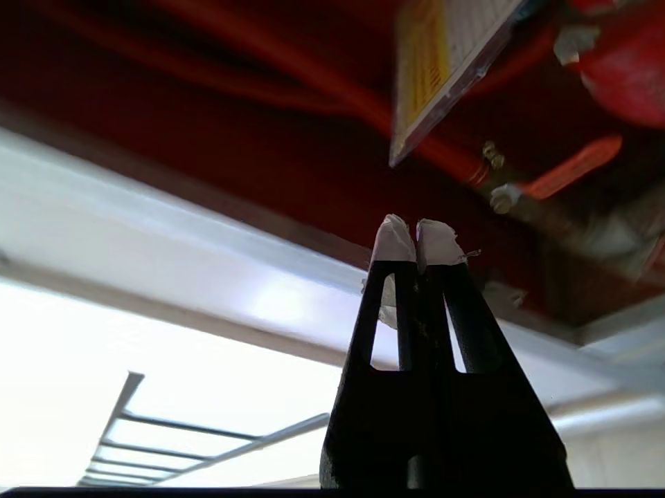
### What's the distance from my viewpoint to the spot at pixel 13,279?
approximately 876 millimetres

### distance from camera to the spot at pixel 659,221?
approximately 336 millimetres

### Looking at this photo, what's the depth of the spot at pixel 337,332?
approximately 987 millimetres

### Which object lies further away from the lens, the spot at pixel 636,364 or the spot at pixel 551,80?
the spot at pixel 636,364

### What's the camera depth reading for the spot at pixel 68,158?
approximately 247 millimetres

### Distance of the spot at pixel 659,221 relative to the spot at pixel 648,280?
approximately 51 millimetres

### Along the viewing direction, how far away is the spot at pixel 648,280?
approximately 350 millimetres

